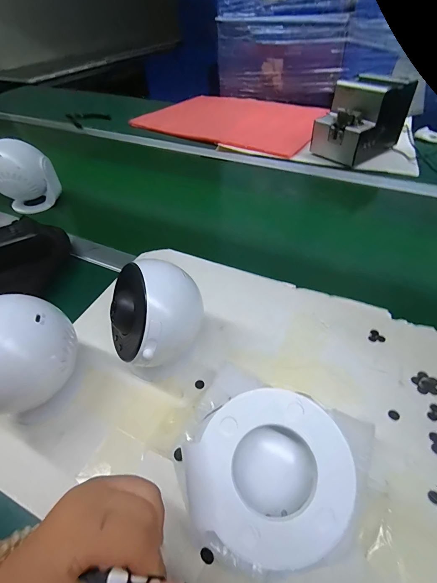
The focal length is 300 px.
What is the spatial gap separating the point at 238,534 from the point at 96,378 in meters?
0.225

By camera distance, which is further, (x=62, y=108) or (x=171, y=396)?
(x=62, y=108)

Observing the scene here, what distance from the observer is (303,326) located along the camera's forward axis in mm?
380

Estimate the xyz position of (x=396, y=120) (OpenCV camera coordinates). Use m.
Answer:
(0.413, -0.398, 0.708)

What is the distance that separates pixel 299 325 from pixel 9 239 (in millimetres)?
425

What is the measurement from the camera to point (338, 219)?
1205 millimetres

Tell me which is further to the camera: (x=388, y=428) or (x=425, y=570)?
(x=388, y=428)

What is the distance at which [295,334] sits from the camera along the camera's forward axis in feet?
1.224

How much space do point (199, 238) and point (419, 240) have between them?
0.834 m

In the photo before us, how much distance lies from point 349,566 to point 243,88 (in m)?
1.220

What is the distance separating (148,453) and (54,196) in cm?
54.2

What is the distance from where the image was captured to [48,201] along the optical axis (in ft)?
2.003

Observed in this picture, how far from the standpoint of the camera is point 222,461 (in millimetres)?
174

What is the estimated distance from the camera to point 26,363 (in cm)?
25.8

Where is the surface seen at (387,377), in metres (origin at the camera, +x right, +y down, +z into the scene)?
(0.183, 0.094, 0.331)

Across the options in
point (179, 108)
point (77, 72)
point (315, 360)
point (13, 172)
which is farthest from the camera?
point (77, 72)

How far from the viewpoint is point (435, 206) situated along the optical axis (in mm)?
1040

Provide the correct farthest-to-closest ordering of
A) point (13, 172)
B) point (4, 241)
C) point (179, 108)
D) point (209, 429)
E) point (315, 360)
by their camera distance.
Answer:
point (179, 108)
point (13, 172)
point (4, 241)
point (315, 360)
point (209, 429)

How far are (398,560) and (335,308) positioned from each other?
24.6cm

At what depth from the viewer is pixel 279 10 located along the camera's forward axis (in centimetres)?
88.7

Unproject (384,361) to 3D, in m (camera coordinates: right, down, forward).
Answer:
(0.188, 0.079, 0.344)

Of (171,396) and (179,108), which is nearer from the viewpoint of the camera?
(171,396)

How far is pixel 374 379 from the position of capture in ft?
1.080
